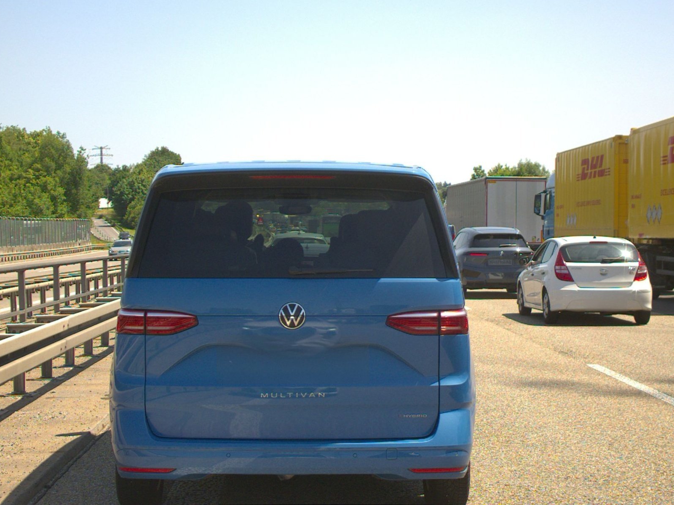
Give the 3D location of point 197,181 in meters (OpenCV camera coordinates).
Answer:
(-0.68, -0.35, 7.05)

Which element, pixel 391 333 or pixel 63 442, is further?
pixel 63 442

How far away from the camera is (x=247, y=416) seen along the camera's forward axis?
6.99 metres

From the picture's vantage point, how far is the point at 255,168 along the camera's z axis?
7.73 meters

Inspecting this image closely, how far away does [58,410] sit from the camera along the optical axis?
11556mm

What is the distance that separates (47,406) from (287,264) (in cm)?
497

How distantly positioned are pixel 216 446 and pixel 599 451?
3946 millimetres

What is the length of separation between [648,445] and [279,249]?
4.45 meters

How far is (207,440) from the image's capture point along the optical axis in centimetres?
707

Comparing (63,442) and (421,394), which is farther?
(63,442)

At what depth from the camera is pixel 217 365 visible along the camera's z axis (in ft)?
23.2

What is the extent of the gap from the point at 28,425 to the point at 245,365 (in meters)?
4.32

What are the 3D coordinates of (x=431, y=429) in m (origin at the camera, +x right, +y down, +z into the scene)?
(0.47, 0.86, 7.09)

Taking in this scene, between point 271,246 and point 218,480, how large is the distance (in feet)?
6.42

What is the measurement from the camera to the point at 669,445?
1039 centimetres

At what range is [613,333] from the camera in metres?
22.1

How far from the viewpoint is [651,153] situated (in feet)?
111

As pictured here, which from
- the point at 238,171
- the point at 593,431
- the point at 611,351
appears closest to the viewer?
the point at 238,171

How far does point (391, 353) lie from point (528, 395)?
6779mm

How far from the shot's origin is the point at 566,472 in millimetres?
9190

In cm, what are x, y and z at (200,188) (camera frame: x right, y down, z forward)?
(-68, -31, 713)

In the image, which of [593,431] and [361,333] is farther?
[593,431]

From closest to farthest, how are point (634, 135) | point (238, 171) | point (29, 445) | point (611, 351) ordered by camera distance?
point (238, 171), point (29, 445), point (611, 351), point (634, 135)
